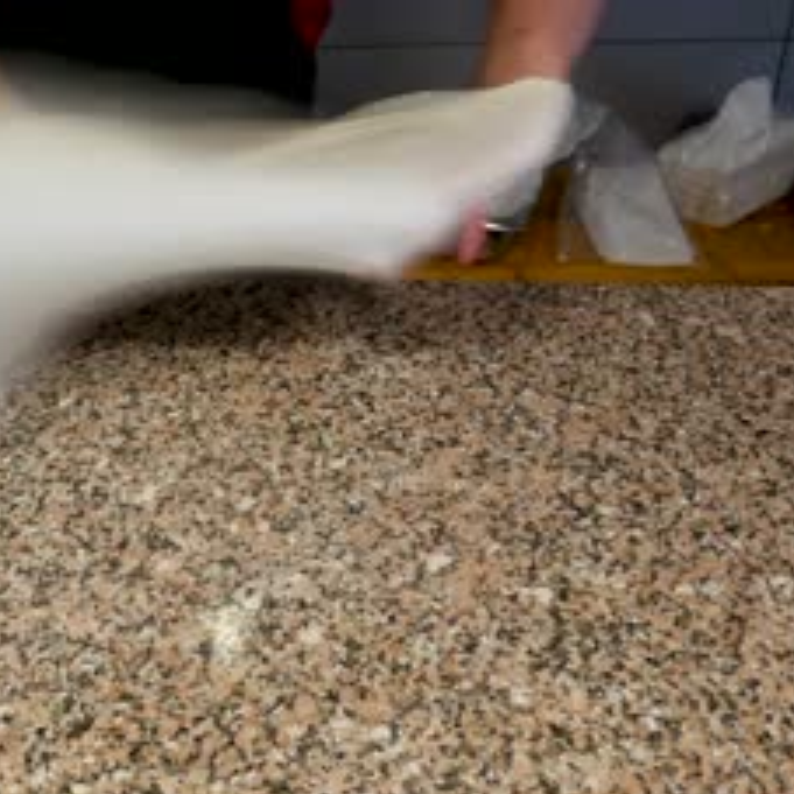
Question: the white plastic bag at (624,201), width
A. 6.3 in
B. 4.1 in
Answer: B

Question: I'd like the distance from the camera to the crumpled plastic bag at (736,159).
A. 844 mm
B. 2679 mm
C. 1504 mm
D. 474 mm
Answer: C

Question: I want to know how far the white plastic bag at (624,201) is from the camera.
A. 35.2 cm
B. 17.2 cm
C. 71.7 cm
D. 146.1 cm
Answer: D

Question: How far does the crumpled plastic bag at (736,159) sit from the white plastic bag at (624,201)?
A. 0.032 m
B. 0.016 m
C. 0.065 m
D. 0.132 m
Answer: D

